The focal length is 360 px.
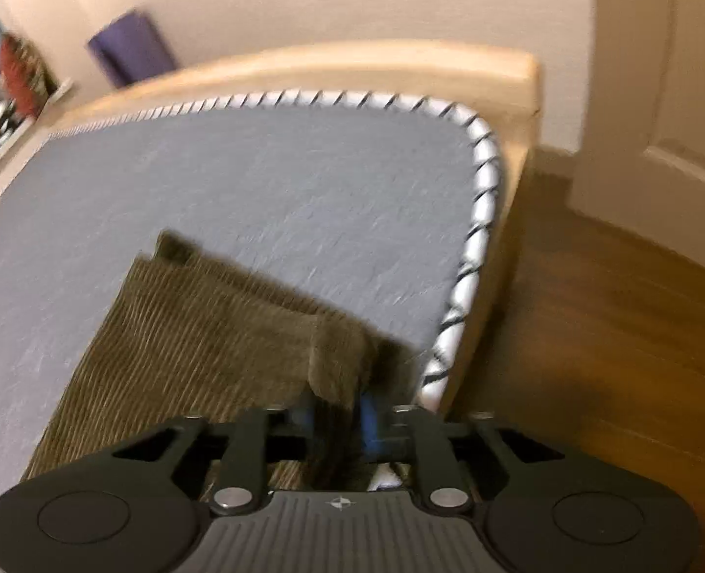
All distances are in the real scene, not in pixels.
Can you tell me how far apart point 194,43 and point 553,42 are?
0.974m

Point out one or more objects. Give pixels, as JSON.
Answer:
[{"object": "door", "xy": [663, 99]}, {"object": "pants", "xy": [208, 328]}]

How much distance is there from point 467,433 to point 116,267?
351 mm

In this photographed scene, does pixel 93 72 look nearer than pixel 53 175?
No

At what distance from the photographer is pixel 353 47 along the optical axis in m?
0.346

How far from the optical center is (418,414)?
9.3 centimetres

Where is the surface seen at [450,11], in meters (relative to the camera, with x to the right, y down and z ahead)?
(0.189, -0.526, 0.536)

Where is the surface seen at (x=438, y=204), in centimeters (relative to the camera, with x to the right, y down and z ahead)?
(5.8, -5.5, 23.8)

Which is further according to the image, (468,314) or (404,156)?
(404,156)

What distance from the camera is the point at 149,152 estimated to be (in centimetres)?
44.6

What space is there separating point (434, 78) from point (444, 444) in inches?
12.71

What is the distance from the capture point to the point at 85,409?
172 millimetres

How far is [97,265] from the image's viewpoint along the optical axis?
1.072ft

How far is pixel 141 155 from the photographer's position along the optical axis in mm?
450

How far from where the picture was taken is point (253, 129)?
373 millimetres

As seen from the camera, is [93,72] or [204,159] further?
[93,72]

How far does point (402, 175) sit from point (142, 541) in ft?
0.869

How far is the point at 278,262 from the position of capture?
246mm
